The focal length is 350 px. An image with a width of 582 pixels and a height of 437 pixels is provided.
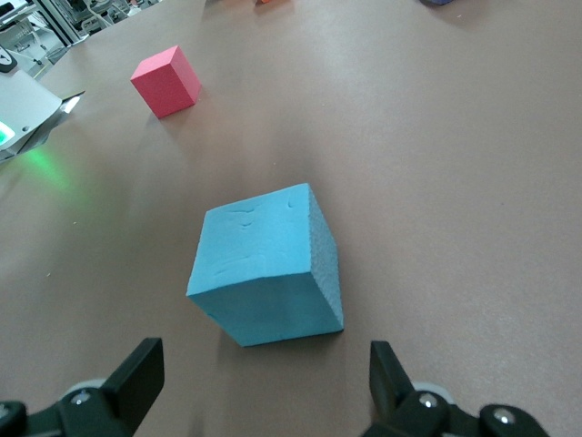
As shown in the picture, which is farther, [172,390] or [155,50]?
[155,50]

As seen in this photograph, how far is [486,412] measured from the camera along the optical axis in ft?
0.319

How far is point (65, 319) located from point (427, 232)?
28.1 centimetres

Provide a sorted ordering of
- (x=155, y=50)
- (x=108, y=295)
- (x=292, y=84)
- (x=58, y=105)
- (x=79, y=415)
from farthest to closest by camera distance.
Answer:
(x=155, y=50)
(x=58, y=105)
(x=292, y=84)
(x=108, y=295)
(x=79, y=415)

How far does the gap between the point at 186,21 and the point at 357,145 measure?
712 mm

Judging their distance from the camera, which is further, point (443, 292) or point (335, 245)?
point (335, 245)

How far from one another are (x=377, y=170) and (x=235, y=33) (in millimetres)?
482

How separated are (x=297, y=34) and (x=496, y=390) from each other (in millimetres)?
502

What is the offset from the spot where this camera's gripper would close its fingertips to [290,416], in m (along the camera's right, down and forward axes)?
(0.009, 0.037, 0.008)

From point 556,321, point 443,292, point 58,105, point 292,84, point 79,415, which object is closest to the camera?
point 79,415

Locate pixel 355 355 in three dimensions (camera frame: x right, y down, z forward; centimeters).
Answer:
(3.2, 7.0, 18.1)

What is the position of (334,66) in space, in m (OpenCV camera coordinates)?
(0.047, -0.175, 0.401)

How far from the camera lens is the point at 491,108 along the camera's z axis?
26.7cm

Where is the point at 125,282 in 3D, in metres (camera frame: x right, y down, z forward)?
(-0.135, 0.050, 0.281)

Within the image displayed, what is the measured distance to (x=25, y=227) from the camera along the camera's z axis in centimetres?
40.8

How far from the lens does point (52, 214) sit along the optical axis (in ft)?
1.328

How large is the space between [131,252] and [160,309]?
80mm

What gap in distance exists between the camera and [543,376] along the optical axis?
0.483 feet

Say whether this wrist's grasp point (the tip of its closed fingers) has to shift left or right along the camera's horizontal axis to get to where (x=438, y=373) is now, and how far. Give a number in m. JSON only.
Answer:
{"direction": "right", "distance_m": 0.078}

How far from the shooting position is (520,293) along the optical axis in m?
0.172

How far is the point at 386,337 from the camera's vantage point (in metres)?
0.181

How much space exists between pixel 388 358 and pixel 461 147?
179mm

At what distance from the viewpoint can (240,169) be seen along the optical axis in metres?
0.329

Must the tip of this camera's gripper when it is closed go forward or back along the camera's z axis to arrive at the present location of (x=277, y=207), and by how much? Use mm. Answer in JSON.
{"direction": "forward", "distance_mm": 22}

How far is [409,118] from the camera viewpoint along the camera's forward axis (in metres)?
0.292

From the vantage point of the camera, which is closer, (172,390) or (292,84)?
(172,390)

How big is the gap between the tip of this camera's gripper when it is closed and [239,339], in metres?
0.040
